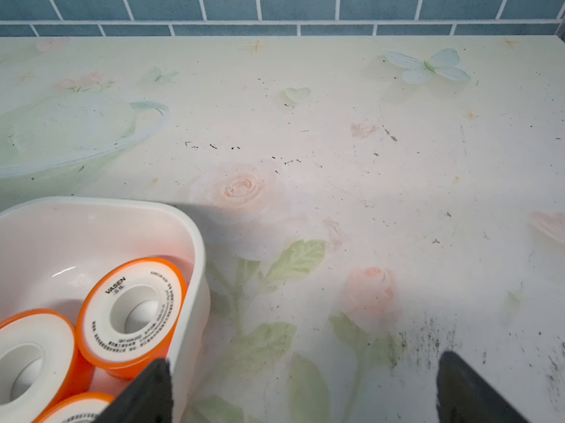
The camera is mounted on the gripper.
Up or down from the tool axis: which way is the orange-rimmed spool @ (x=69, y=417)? down
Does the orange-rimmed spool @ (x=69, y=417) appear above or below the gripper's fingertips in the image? below
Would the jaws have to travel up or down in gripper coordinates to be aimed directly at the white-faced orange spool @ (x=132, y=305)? down
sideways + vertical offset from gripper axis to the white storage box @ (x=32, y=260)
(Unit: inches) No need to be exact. 8 inches to the left; 3 inches down
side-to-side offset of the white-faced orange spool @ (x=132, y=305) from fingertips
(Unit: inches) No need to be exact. 5 inches to the left
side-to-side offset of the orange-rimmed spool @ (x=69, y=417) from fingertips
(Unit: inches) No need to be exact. 5 inches to the left
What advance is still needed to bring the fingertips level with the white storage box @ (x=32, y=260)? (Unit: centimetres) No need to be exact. 13 centimetres
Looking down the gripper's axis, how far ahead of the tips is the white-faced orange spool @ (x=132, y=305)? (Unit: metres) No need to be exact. 0.10 metres
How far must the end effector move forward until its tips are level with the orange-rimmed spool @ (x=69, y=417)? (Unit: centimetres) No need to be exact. 4 centimetres
